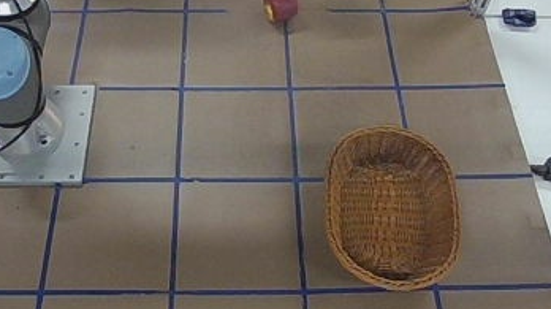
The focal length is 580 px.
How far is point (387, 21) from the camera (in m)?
1.401
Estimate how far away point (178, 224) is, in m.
1.130
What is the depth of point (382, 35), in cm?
138.5
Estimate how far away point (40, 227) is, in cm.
113.1
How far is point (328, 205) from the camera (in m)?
1.074
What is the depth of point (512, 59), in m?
1.443
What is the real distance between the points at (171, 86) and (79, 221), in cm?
37.6
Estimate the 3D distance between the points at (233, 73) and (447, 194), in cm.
53.9
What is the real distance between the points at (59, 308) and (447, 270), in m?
0.692
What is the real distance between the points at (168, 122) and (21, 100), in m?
0.311
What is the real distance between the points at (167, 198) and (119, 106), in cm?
26.1
